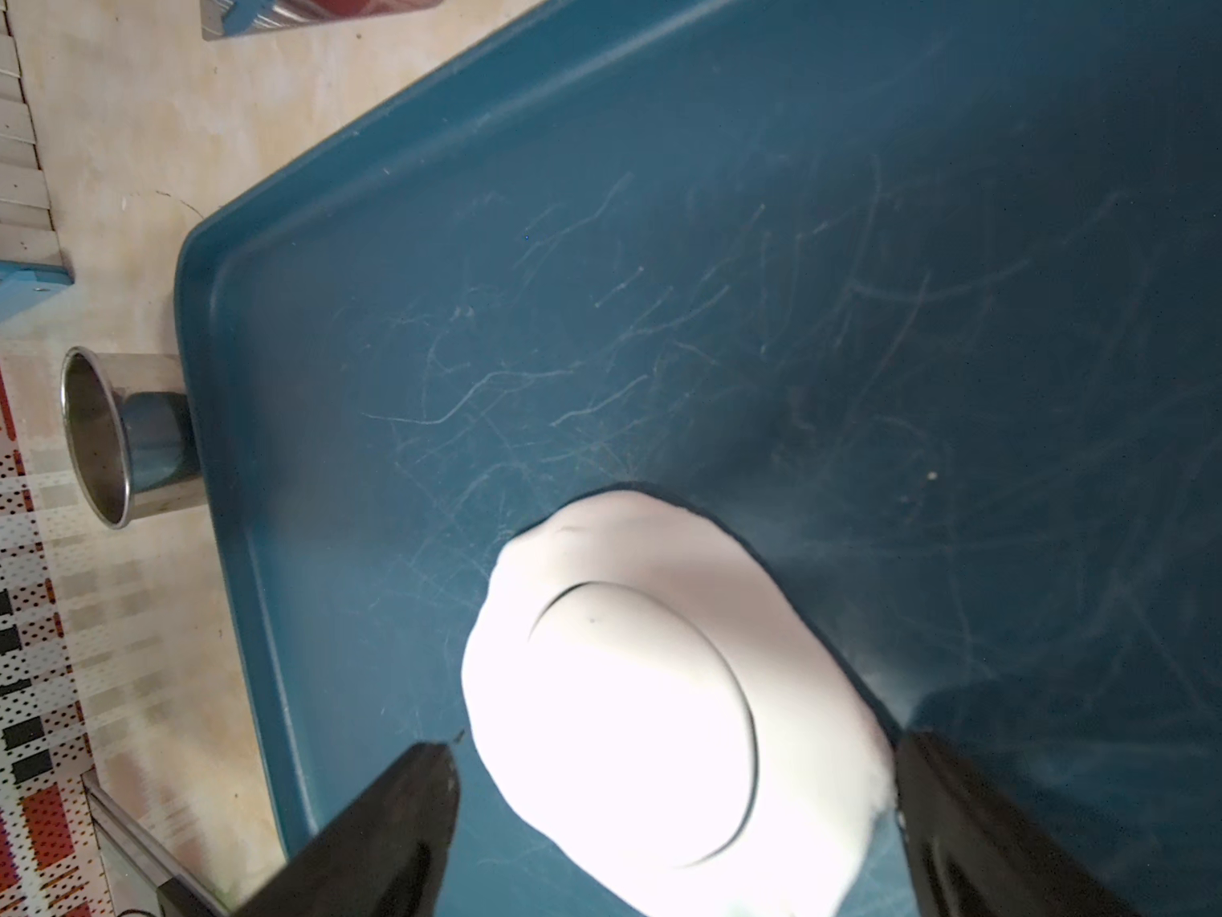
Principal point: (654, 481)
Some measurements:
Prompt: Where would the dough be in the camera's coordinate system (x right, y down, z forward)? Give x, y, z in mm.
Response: (3, 55, 119)

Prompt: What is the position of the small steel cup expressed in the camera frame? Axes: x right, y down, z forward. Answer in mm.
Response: (-211, -29, 206)

